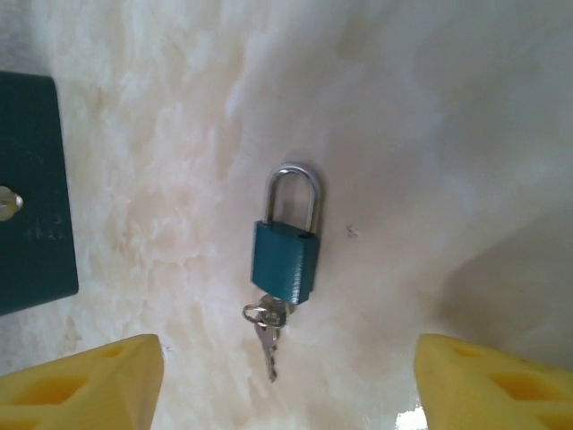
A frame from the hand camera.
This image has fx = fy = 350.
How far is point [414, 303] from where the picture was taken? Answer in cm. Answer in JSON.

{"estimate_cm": 10.6}

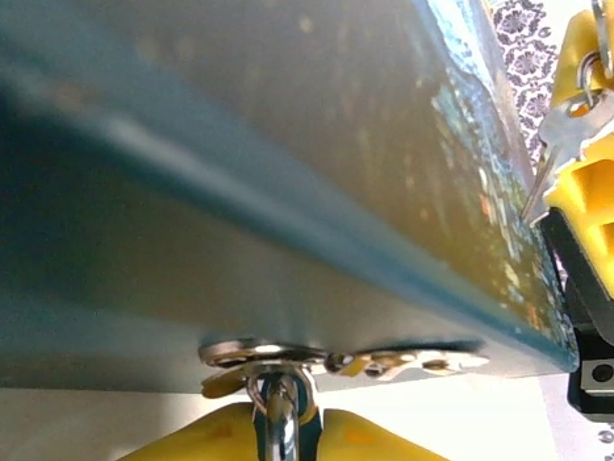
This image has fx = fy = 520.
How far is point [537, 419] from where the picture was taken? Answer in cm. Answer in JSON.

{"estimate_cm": 47.6}

